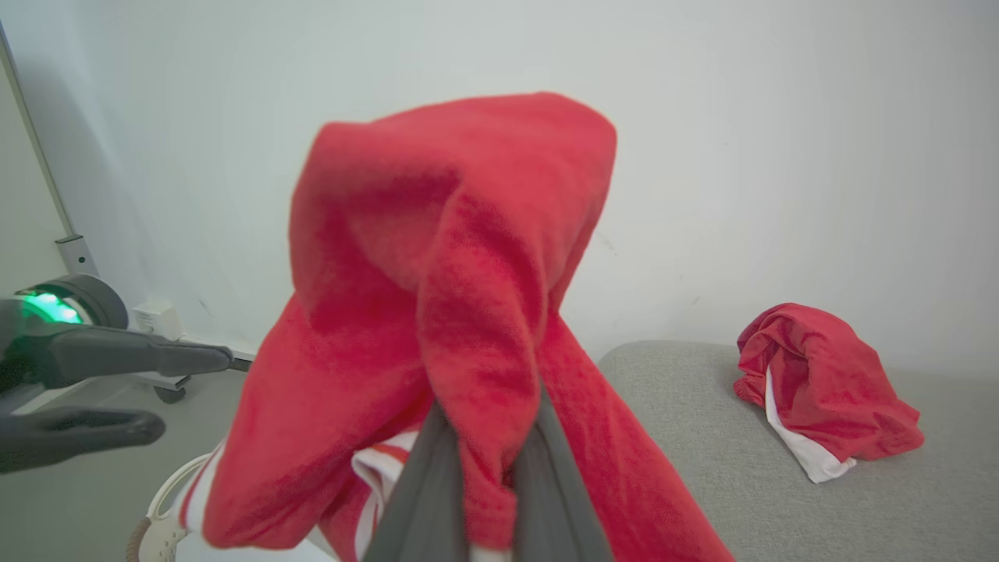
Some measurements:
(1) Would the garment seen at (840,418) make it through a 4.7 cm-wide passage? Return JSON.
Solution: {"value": false}
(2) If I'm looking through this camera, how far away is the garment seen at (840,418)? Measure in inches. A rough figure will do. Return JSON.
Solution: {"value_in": 12}
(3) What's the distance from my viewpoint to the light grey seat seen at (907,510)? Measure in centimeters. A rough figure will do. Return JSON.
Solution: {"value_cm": 26}
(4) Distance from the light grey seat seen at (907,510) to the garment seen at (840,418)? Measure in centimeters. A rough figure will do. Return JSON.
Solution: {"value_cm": 8}
